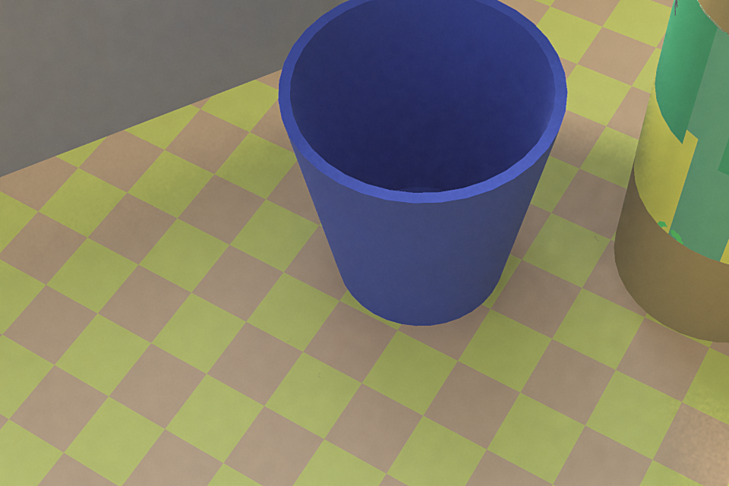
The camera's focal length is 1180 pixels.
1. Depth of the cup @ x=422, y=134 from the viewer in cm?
Approx. 35.5 centimeters.
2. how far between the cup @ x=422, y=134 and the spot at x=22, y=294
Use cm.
Approx. 13.1 centimeters.
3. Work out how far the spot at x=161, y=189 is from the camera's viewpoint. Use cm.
Approx. 37.9 centimeters.
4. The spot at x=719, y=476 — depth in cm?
Approx. 31.8 centimeters.
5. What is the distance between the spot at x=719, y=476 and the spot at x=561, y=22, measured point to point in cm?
Approx. 17.2 centimeters.
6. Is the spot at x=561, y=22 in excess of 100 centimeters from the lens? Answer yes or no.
No.
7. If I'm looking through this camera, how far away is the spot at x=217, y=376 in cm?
Approx. 34.1 centimeters.
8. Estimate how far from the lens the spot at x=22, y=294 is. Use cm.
Approx. 35.9 centimeters.
